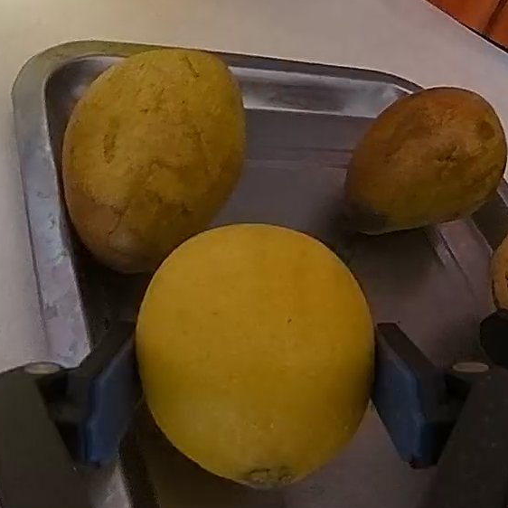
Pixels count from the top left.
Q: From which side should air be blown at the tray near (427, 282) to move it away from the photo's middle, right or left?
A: left
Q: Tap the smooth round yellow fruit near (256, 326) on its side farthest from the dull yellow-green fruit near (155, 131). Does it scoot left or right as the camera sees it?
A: left
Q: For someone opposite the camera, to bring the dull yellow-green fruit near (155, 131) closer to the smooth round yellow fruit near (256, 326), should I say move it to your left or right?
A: left
